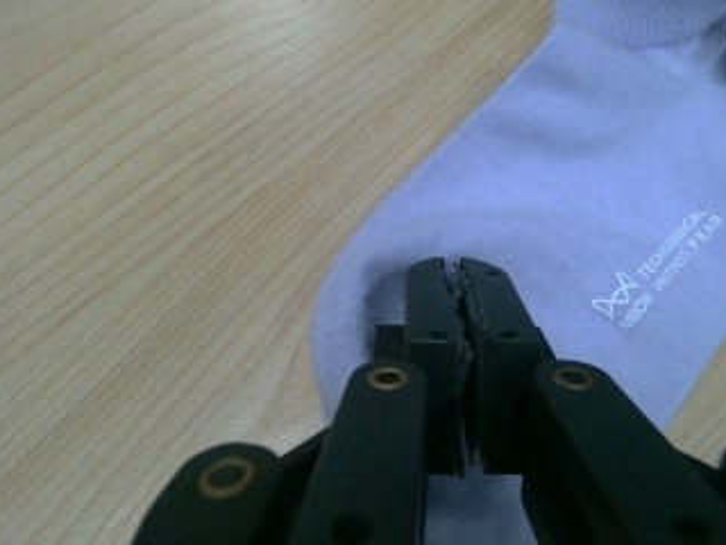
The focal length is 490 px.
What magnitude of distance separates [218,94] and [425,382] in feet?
0.398

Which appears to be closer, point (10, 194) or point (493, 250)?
point (493, 250)

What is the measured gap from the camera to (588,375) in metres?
0.067

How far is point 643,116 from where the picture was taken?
0.404 ft

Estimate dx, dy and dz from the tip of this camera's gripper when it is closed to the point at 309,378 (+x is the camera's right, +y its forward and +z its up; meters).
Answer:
(-0.031, 0.002, -0.017)

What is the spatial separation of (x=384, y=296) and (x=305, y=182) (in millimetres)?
52

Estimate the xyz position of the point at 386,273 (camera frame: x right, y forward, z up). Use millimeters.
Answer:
(5, 102, 0)

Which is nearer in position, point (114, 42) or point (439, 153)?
point (439, 153)

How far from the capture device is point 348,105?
149mm

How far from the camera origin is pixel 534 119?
4.82 inches

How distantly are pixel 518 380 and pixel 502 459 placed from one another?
0.013 meters

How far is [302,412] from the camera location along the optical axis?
0.372 ft

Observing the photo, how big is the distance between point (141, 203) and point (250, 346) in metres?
0.053

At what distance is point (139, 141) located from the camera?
14.8 centimetres

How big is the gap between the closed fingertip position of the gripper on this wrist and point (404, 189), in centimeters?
3.8

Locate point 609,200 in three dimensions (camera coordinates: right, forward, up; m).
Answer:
(0.057, 0.110, 0.017)

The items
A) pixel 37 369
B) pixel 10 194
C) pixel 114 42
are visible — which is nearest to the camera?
pixel 37 369

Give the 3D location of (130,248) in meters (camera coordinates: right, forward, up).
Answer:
(-0.061, 0.134, 0.006)

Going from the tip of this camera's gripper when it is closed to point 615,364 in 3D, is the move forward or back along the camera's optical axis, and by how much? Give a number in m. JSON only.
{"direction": "back", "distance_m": 0.020}

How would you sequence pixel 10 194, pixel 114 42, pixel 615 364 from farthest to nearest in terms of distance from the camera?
pixel 114 42 → pixel 10 194 → pixel 615 364

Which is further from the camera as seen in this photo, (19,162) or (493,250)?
(19,162)

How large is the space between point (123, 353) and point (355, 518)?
93 millimetres

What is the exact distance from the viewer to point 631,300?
96 millimetres

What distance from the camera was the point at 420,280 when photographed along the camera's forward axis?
93mm

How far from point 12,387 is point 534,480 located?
0.118 metres

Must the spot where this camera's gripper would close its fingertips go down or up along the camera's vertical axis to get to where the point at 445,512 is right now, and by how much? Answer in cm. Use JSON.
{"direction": "down", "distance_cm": 3.4}

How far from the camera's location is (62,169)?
0.479ft
